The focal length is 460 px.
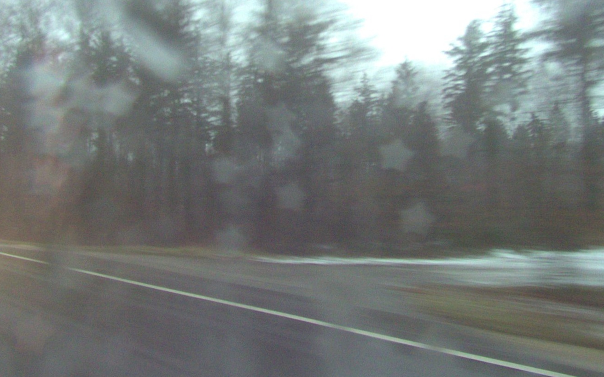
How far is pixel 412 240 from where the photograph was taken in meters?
18.9

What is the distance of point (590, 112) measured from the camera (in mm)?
9356

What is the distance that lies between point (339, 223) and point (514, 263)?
21.7 ft

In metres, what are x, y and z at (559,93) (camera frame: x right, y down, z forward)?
(5.04, -1.83, 9.51)

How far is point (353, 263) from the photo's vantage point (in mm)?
14382

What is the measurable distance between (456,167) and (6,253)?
15.5 metres

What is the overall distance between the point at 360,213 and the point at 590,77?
8.69 m

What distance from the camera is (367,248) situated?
16.5m

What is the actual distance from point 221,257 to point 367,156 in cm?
848

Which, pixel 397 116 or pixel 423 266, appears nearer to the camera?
pixel 423 266

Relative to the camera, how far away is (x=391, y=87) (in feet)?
63.4

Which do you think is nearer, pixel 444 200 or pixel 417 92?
pixel 417 92

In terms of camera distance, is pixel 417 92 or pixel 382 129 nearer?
pixel 417 92

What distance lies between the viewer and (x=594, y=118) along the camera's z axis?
9545 millimetres

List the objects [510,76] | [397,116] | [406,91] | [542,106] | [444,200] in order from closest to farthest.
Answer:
[542,106] → [510,76] → [406,91] → [397,116] → [444,200]

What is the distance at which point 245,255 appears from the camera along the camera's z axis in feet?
44.5

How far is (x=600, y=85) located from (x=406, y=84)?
900 centimetres

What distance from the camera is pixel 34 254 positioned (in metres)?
11.7

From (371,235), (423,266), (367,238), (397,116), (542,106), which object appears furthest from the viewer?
(397,116)

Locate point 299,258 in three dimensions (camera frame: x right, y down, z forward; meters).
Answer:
(-0.09, 2.10, 14.30)

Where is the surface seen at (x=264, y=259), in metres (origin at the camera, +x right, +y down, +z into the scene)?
(-1.12, 2.03, 13.56)

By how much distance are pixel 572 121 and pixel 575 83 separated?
0.77 metres

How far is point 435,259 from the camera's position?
17000 millimetres
